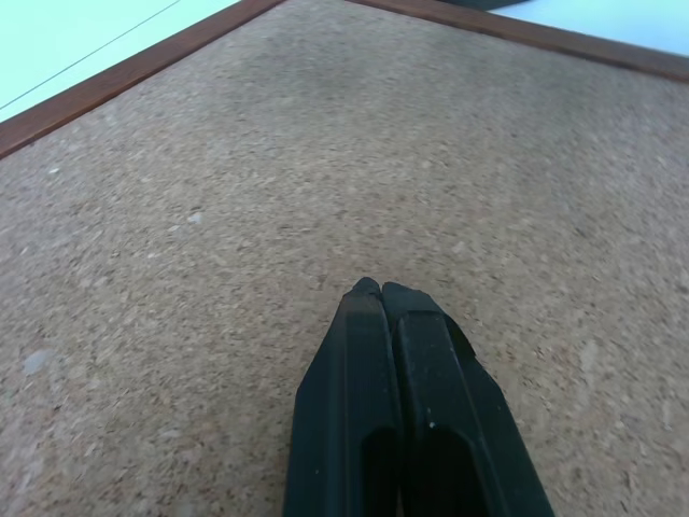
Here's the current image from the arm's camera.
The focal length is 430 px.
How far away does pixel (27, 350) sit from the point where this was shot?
0.101 m.

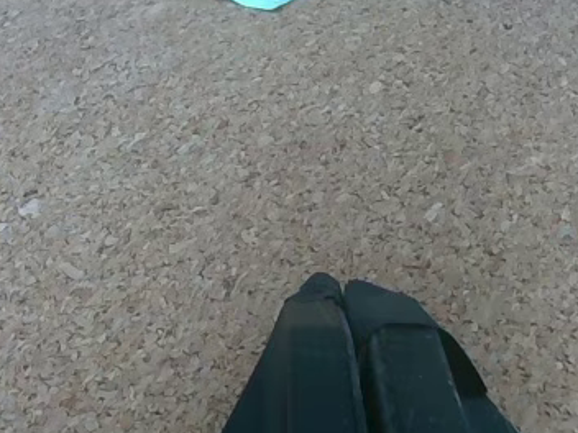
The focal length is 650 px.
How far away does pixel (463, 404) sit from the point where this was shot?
0.071 m.

